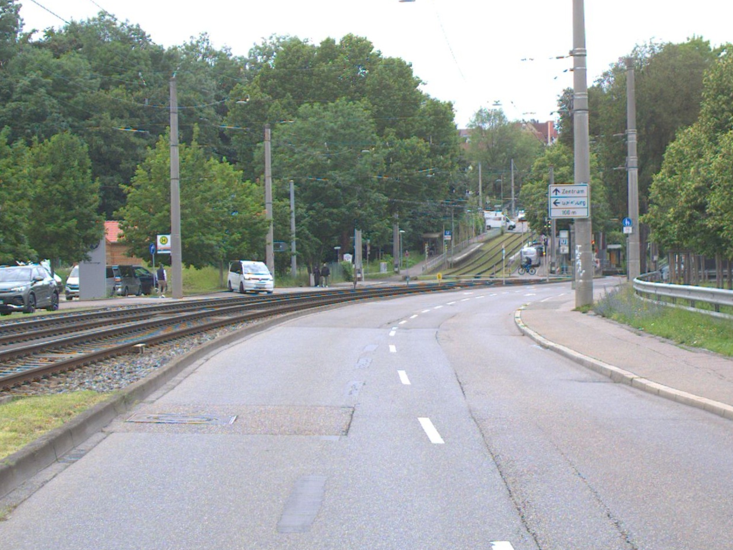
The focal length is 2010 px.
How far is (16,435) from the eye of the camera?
15801 mm

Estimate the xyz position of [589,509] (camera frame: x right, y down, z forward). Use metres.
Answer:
(1.44, 1.49, 12.94)

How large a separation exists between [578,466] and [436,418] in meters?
5.07

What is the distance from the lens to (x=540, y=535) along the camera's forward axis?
11.6m

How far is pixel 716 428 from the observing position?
63.3 feet

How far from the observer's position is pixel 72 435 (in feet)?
52.2

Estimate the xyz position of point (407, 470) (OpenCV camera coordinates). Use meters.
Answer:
(0.31, 1.46, 15.14)

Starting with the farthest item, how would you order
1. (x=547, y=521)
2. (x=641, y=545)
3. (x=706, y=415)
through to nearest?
(x=706, y=415), (x=547, y=521), (x=641, y=545)

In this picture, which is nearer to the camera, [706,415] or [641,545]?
[641,545]

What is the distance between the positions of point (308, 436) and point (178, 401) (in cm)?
424

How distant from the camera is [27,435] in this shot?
15982 millimetres

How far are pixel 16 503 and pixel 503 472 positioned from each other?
406 centimetres

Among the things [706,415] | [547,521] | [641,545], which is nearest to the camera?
[641,545]

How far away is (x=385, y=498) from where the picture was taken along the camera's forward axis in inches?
524

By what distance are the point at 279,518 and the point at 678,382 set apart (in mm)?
14501

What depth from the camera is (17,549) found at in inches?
423

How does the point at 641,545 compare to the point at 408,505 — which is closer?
the point at 641,545

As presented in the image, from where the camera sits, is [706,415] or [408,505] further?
[706,415]

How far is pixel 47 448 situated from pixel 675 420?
7570 millimetres

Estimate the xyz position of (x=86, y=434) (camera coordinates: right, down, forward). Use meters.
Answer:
(-2.27, 1.29, 16.27)

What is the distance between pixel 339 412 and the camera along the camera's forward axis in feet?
67.8

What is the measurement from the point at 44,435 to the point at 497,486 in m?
3.90

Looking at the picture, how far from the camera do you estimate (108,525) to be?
11.8 metres
